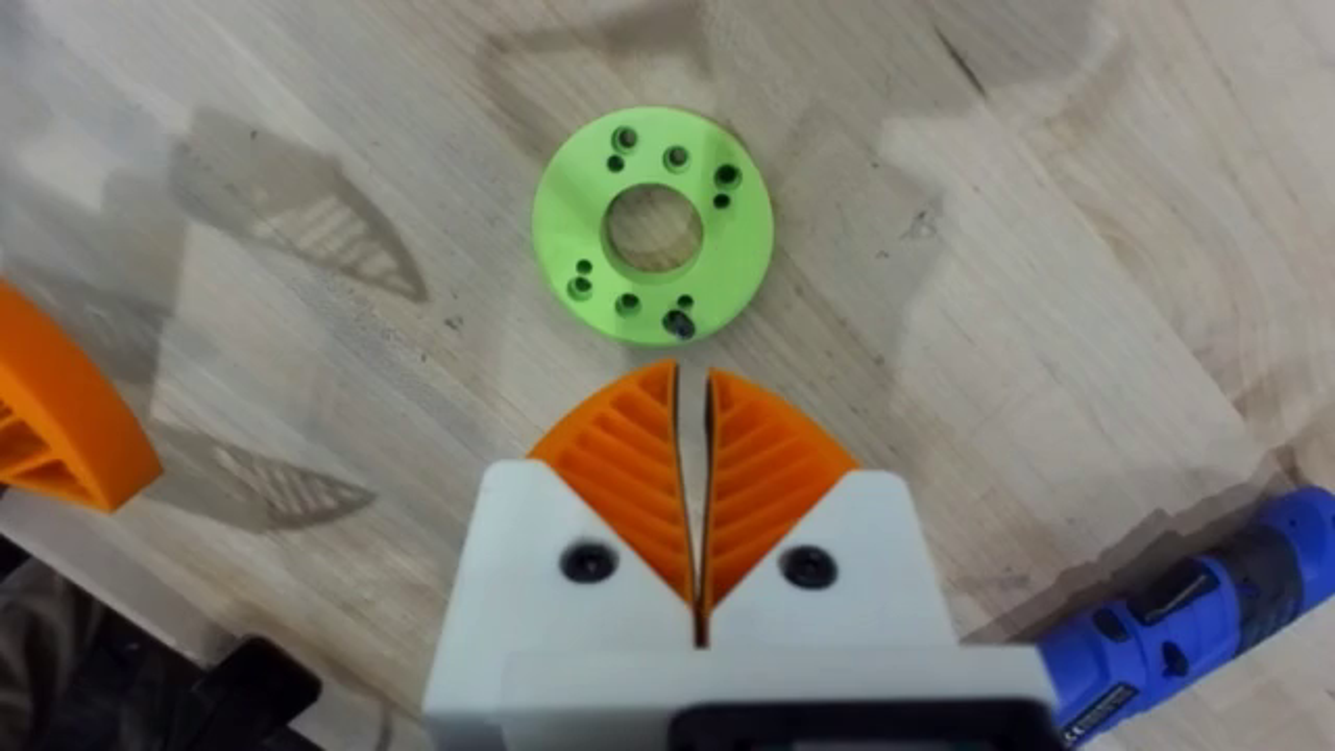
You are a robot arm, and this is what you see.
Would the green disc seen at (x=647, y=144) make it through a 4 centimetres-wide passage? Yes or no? no
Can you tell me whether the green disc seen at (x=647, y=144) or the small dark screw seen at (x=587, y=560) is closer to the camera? the small dark screw
